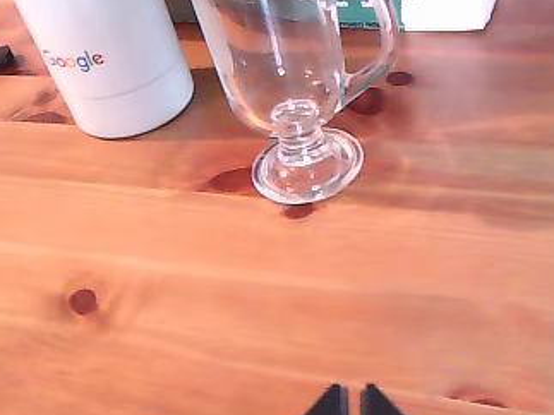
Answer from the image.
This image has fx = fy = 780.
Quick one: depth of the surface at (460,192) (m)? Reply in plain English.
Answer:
It's roughly 0.331m from the lens.
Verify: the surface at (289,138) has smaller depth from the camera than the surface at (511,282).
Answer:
Nope
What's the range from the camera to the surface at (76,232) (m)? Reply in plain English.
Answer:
0.380m, roughly.
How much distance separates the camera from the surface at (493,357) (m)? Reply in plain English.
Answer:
It's roughly 0.268m from the lens.
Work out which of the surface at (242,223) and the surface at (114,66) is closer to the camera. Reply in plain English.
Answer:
I'd say the surface at (242,223).
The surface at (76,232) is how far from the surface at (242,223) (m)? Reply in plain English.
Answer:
Somewhere around 0.084m.
